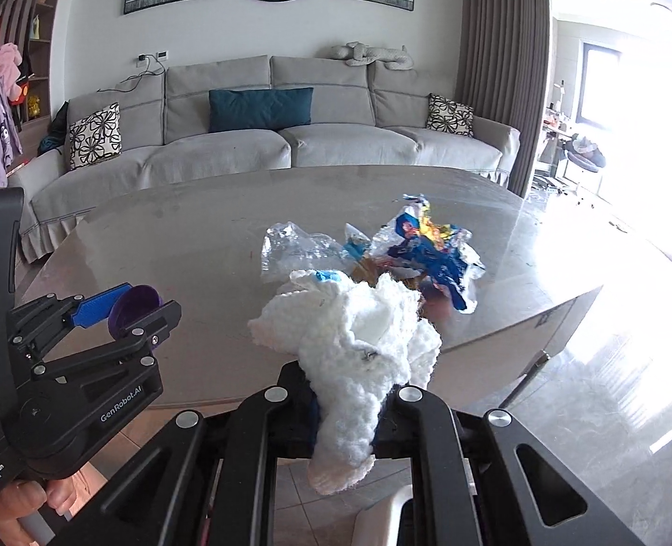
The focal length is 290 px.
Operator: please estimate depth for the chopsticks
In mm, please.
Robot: No chopsticks in view.
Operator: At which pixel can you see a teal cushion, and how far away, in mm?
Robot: (260, 108), 1467 millimetres
